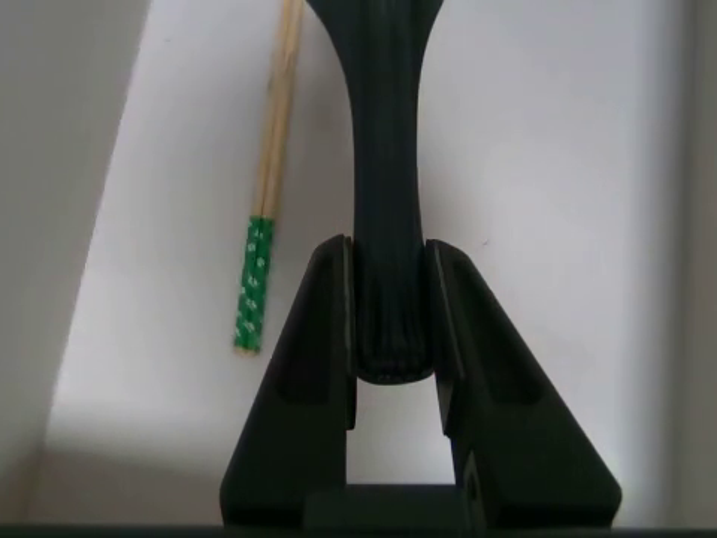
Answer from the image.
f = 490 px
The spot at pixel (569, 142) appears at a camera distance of 289 mm.
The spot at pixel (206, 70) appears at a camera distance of 298 mm.
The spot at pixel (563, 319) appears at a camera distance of 275 mm.
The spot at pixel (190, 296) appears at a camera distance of 281 mm.
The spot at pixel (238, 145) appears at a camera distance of 297 mm.
